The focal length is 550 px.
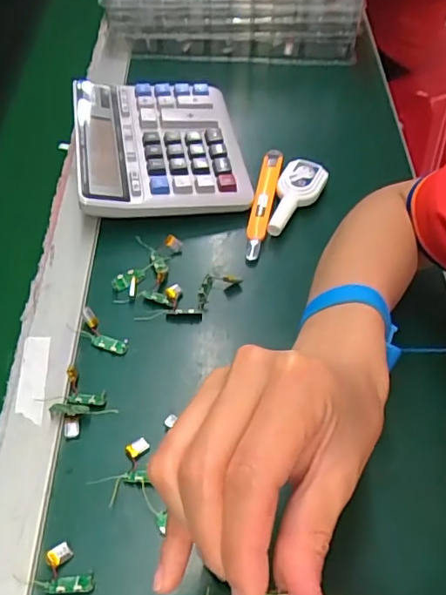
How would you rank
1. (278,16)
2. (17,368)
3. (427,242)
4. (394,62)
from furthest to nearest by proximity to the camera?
(394,62)
(278,16)
(17,368)
(427,242)

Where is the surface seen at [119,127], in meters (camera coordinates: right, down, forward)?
(-0.101, -0.164, 0.539)

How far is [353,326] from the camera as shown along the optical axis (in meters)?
0.286

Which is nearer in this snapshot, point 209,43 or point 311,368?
point 311,368

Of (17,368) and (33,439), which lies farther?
(17,368)

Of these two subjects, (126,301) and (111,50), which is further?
(111,50)

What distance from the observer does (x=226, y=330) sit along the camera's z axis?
0.428 m

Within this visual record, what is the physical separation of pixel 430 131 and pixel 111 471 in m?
1.032

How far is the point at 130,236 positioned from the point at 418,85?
33.25 inches

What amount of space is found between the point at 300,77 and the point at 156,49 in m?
0.175

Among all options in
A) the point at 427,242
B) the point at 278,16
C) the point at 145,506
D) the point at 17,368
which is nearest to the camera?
the point at 145,506

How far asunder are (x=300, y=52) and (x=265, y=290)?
348mm

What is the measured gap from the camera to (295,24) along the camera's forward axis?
638 millimetres

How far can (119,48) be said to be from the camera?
665 mm

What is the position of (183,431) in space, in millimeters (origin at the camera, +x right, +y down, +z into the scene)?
(-15, 51, 204)

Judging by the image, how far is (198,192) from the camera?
489mm

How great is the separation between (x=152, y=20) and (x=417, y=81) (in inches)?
25.96

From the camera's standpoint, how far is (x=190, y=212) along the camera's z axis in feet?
1.614

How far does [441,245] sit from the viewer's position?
0.366m

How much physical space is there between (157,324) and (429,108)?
2.971ft

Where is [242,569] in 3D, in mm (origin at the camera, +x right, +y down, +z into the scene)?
(6, 88, 172)

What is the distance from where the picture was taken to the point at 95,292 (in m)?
0.442

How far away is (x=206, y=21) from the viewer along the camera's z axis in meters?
0.640
